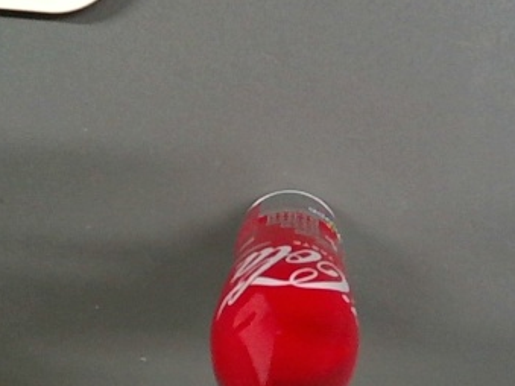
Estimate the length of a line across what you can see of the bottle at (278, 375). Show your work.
Physical size ≈ 4.4 cm
Edge pixels: (214, 375), (353, 375)
Size in pixels = 353 - 214 = 139 px
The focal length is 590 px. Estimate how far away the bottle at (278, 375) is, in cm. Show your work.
Distance = focal length · physical size / size in pixels = 590 · 4.4 / 139 = 18.7 cm
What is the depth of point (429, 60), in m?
0.282
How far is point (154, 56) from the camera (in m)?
0.277
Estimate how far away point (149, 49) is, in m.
0.276
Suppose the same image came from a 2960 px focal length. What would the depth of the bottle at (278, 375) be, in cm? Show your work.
Distance = focal length · physical size / size in pixels = 2960 · 4.4 / 139 = 93.7 cm
